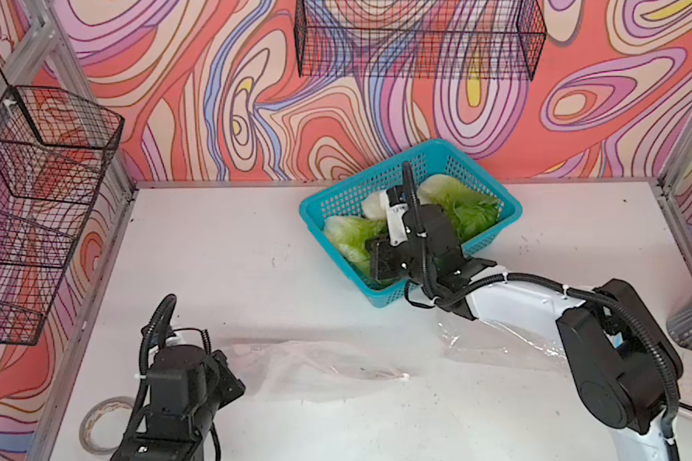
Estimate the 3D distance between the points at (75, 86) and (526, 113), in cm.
85.7
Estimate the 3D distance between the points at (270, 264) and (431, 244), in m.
0.420
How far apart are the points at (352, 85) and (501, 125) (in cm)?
31.5
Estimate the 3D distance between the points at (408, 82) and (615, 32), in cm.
37.8
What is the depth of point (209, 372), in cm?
75.2
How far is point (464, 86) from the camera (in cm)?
109.6
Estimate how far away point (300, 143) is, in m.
1.188
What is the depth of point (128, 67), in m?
1.040
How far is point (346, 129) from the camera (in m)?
1.162
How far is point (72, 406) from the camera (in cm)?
91.2
